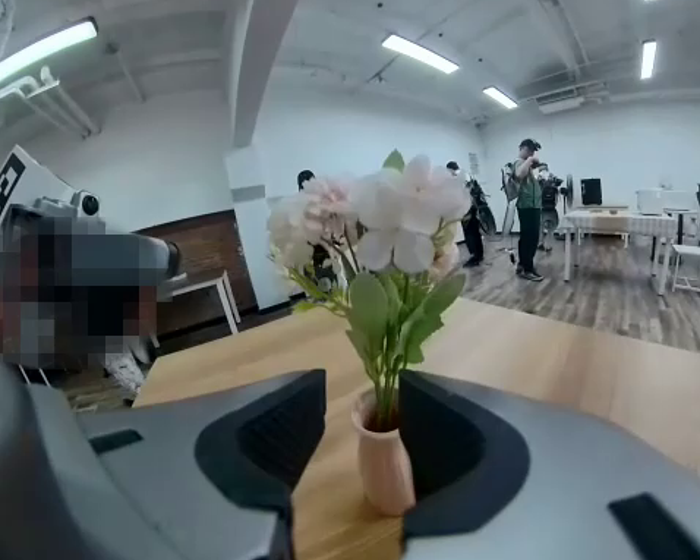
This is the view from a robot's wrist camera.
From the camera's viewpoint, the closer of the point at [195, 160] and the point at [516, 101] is the point at [195, 160].
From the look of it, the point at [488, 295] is 211 cm from the camera.
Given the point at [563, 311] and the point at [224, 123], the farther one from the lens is the point at [224, 123].
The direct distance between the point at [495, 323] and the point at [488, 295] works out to 205 cm.
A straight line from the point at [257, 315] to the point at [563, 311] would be 330 cm long.
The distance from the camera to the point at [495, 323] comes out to 42 cm.
